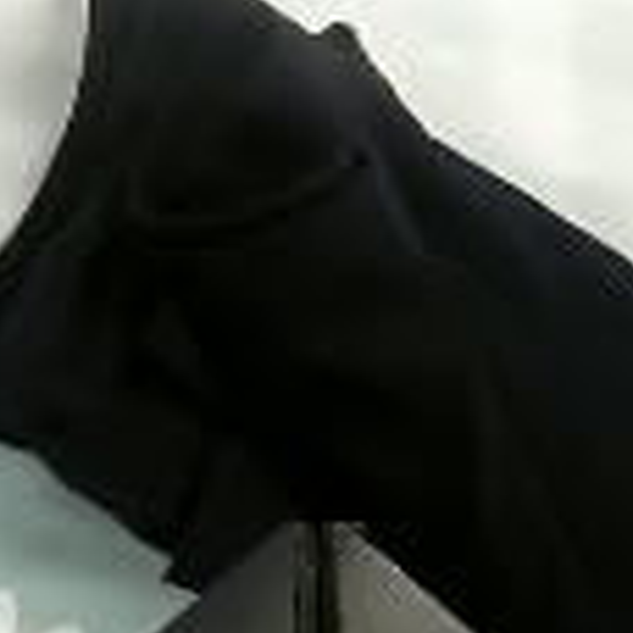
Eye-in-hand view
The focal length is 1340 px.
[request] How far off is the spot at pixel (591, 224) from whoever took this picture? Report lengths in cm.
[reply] Measured from the camera, the spot at pixel (591, 224) is 49.5 cm away.
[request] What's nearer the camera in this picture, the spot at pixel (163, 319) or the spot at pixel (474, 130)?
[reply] For the spot at pixel (163, 319) versus the spot at pixel (474, 130), closer to the camera is the spot at pixel (163, 319).
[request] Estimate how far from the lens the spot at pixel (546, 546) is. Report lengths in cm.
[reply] In camera coordinates, the spot at pixel (546, 546) has a depth of 40.5 cm.
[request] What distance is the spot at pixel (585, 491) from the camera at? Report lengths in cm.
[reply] As far as I can tell, the spot at pixel (585, 491) is 41.6 cm from the camera.
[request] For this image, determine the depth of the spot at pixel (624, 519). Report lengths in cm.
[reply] As far as I can tell, the spot at pixel (624, 519) is 42.1 cm from the camera.
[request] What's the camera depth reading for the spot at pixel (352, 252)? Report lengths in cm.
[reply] The camera is separated from the spot at pixel (352, 252) by 38.3 cm.
